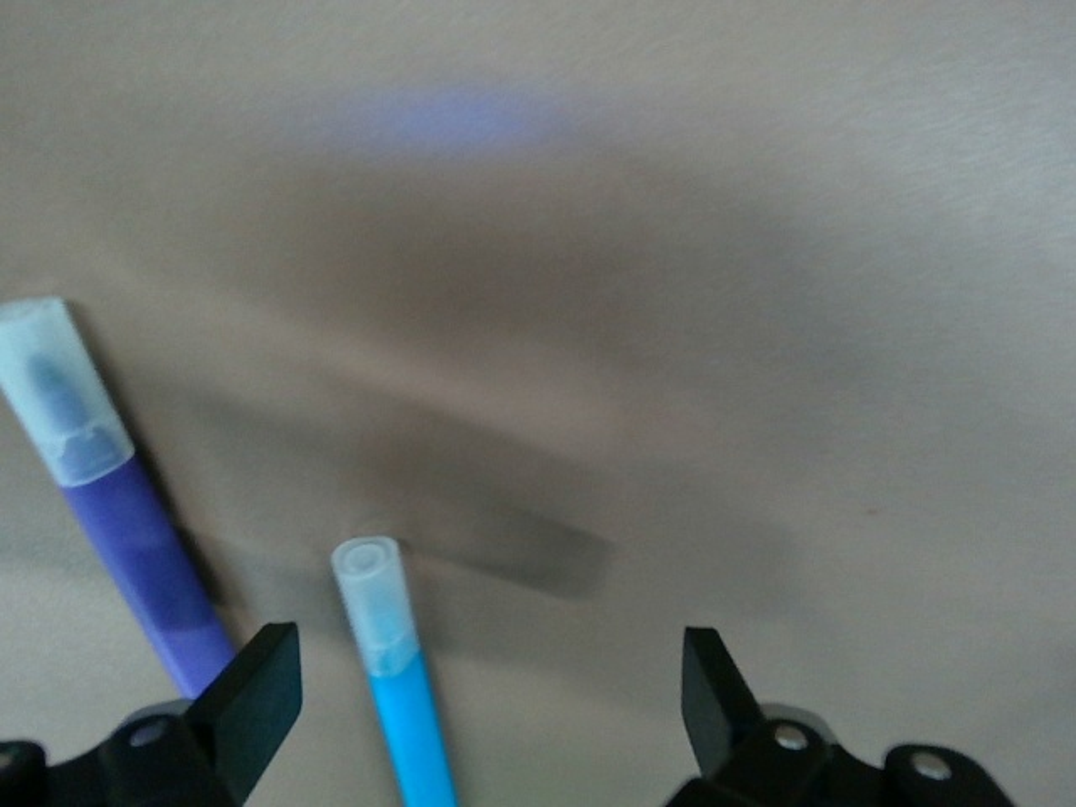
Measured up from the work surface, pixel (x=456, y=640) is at 0.0 in.
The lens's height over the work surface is 4.9 in.
